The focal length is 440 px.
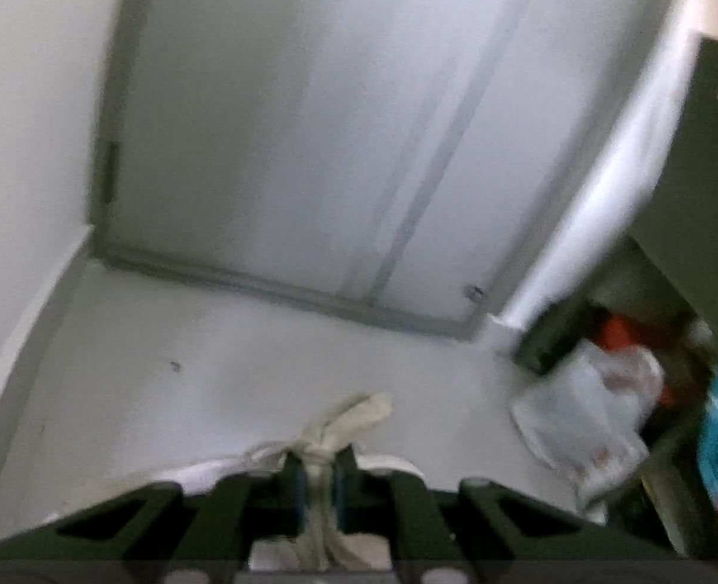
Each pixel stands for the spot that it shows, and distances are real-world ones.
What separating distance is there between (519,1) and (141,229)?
729mm

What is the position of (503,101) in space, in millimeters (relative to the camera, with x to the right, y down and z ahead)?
(241, -318, 655)

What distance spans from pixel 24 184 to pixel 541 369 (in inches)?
40.31

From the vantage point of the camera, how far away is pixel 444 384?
814 mm

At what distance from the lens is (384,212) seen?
2.478ft

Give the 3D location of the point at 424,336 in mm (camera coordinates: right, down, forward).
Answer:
(138, 90, 914)

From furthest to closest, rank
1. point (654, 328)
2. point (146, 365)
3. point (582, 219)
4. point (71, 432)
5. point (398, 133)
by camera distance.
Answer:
1. point (654, 328)
2. point (582, 219)
3. point (398, 133)
4. point (146, 365)
5. point (71, 432)

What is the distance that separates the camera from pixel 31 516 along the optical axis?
34.1 cm

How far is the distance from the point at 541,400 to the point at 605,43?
0.646 meters

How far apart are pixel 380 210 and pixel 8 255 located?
0.573m

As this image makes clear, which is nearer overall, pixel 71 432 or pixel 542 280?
pixel 71 432

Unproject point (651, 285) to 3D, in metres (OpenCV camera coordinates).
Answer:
(0.743, -0.041, 0.938)

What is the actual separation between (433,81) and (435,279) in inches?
15.25

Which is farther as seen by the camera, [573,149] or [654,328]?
[654,328]

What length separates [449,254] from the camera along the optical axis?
83.1 cm

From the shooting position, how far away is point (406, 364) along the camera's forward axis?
81.9cm

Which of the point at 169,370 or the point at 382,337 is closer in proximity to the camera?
the point at 169,370

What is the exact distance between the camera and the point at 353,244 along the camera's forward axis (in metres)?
0.785

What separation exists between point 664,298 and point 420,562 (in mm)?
1205

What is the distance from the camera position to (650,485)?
0.636 metres

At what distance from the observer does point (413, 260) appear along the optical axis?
2.712 ft

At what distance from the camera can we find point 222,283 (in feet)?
2.526

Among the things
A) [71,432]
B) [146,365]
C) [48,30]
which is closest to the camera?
[48,30]
